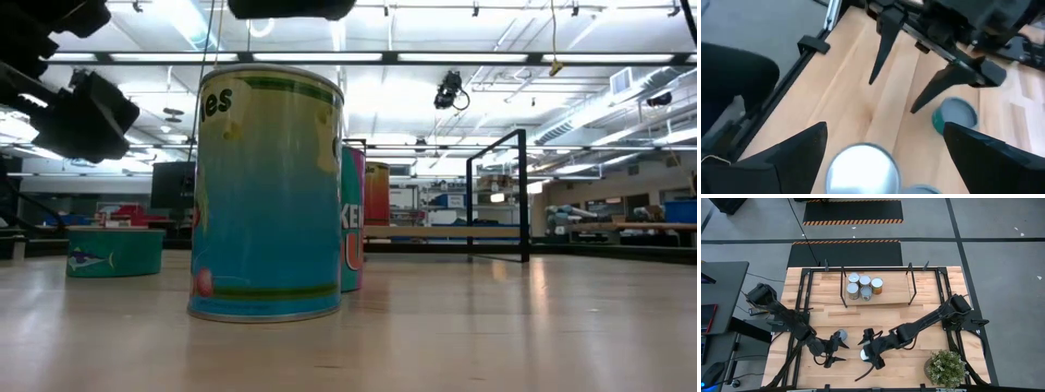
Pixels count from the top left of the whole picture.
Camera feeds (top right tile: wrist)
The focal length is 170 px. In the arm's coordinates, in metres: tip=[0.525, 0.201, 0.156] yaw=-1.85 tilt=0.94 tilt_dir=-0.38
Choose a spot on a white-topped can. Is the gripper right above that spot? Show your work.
White-topped can: at (862, 168)
Where the gripper would land: (873, 154)
Offset right in the image ≈ -0.010 m
Offset up in the image ≈ -0.012 m
Image right, in the arm's axes = (cos(yaw), sin(yaw)) = (cos(-1.85), sin(-1.85)) = (-0.276, -0.961)
Image up, in the arm's axes = (-sin(yaw), cos(yaw)) = (0.961, -0.276)
Move = offset right × image right + offset up × image up = -0.010 × (-0.276, -0.961) + (-0.012) × (0.961, -0.276) = (-0.009, 0.013) m
Target = tip + move = (0.525, 0.201) + (-0.009, 0.013) = (0.516, 0.214) m
Length of the move = √((-0.009)² + 0.013²) = 0.016 m
Lined up (within 0.02 m)? 0.016 < 0.02, so yes
